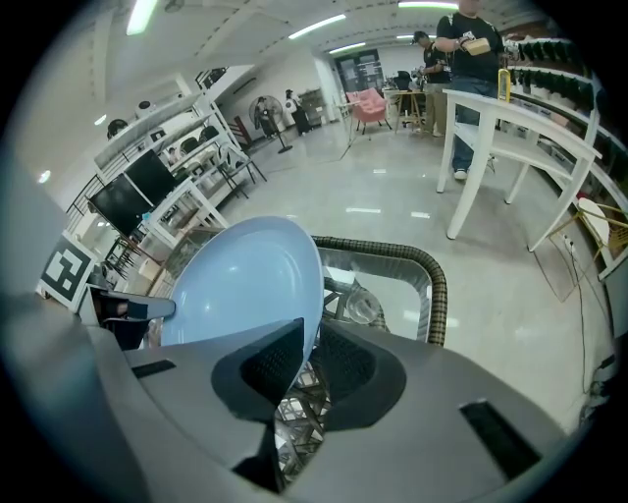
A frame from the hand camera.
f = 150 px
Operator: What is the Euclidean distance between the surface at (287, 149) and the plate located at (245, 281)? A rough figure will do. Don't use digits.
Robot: Three hundred ninety-six centimetres
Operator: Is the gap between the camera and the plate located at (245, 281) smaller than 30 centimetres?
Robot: Yep
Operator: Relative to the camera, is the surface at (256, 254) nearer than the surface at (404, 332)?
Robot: Nope
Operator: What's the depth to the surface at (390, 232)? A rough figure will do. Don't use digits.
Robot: Ninety-two centimetres
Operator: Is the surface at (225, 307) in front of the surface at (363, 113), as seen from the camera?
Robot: Yep
